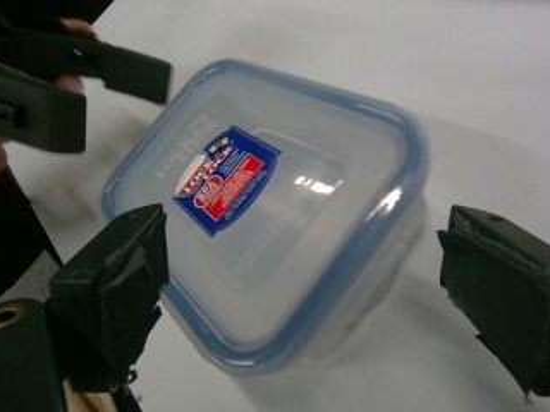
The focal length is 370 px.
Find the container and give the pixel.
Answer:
(268, 206)

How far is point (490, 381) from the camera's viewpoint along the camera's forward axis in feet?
0.38

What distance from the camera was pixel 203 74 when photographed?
17.4cm

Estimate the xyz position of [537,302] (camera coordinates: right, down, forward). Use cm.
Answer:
(4.6, 1.7, 6.6)

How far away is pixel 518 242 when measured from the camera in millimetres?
73

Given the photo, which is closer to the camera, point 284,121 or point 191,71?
point 284,121

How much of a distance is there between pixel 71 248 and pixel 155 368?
0.12 m

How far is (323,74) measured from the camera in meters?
0.21

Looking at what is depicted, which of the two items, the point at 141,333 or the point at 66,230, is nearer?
the point at 141,333

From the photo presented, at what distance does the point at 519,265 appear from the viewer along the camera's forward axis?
0.228ft

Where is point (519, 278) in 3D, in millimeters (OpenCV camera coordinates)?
(46, 14, 69)

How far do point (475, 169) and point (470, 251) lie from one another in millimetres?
78

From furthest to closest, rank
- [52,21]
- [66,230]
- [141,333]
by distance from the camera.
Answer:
[66,230]
[52,21]
[141,333]

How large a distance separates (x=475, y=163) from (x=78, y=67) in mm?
210

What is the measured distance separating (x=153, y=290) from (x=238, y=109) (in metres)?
0.09

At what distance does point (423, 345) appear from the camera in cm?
13.1

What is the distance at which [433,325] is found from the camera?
0.13m

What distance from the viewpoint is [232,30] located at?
28.1cm
